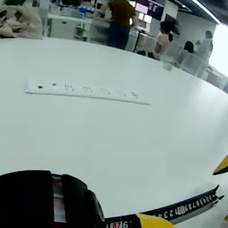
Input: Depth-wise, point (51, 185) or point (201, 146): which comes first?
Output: Point (51, 185) is closer.
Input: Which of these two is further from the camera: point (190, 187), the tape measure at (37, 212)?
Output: The more distant is point (190, 187).
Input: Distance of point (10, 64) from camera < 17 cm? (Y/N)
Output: N
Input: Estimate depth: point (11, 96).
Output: 27.7 cm or so.
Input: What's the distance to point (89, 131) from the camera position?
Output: Around 26.8 cm.
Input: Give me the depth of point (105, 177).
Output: 20.8 cm.
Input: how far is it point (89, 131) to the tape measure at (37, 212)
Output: The distance is about 20.0 cm.
